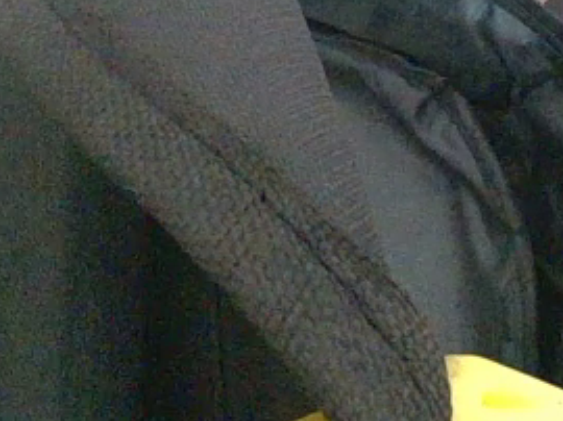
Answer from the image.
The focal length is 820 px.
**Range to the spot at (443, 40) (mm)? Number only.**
335

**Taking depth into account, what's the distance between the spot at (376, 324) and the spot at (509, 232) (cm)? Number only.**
30.9

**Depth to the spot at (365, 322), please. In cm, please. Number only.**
6.9

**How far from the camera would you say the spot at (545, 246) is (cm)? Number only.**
35.5

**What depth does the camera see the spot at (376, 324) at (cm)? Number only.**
6.9

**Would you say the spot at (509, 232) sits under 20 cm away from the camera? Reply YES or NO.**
NO

